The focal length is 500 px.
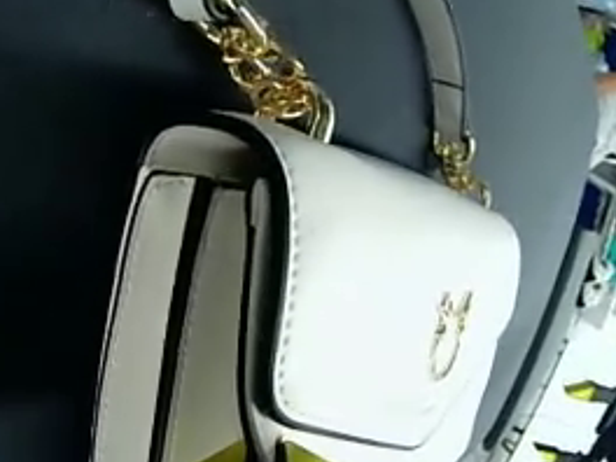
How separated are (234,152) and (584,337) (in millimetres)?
5147

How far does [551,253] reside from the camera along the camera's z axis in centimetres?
70.9

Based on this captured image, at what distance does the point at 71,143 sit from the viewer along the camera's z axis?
99mm

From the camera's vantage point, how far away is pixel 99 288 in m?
0.115

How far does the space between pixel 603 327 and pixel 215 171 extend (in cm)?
508.3

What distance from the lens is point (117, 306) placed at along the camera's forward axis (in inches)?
4.43

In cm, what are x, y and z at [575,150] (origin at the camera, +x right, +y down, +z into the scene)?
(38.1, -12.0, 62.5)

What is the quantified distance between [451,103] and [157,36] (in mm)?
157

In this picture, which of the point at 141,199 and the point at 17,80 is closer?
the point at 17,80

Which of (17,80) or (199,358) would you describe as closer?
(17,80)

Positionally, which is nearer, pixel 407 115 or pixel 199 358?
pixel 199 358

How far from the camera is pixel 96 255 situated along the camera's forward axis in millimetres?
113

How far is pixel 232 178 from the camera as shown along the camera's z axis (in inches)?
4.11

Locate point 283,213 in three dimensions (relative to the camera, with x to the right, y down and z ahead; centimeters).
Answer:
(-0.5, -0.4, 10.0)

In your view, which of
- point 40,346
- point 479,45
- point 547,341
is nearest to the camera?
point 40,346

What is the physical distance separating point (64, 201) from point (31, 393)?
51 millimetres

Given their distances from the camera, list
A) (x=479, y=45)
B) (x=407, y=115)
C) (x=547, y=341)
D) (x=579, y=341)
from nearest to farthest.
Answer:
(x=407, y=115) → (x=479, y=45) → (x=547, y=341) → (x=579, y=341)

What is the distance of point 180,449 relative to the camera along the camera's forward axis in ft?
0.375

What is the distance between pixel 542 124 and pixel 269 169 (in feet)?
1.316

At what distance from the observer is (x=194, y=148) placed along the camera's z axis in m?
0.104

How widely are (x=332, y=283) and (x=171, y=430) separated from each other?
5.6cm

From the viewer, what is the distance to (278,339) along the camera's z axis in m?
0.099

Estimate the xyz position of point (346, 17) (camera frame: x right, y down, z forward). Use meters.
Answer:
(0.014, -0.074, 0.159)
